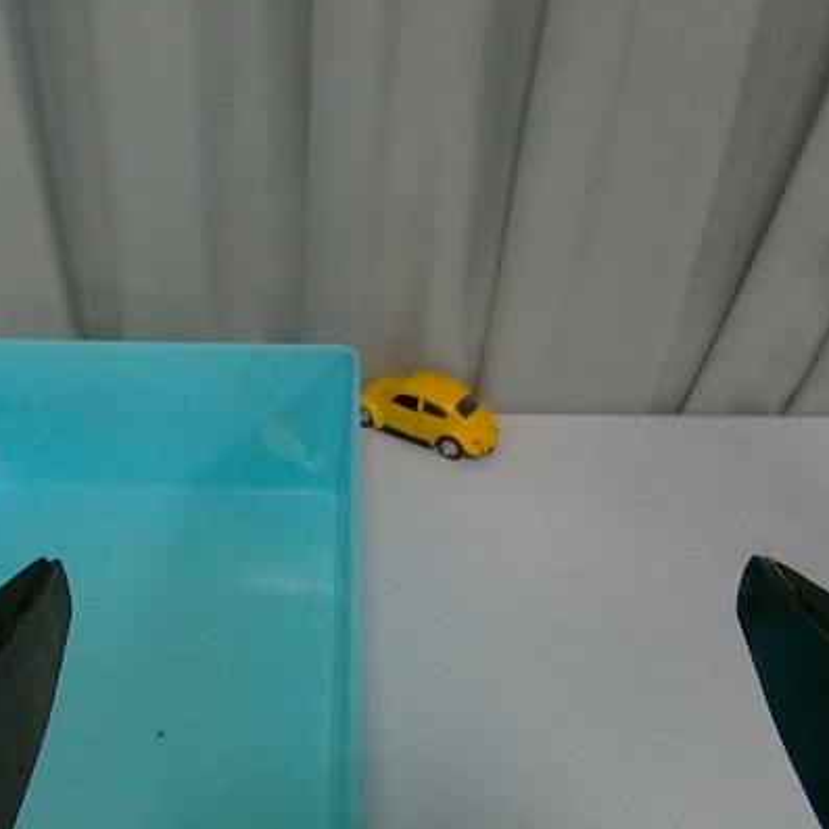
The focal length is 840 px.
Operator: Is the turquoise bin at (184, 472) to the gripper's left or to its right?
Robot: left
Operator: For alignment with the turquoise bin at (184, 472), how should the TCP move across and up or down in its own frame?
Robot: left by 9.1 centimetres, down by 23.8 centimetres
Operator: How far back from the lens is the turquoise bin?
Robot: 52.4 centimetres
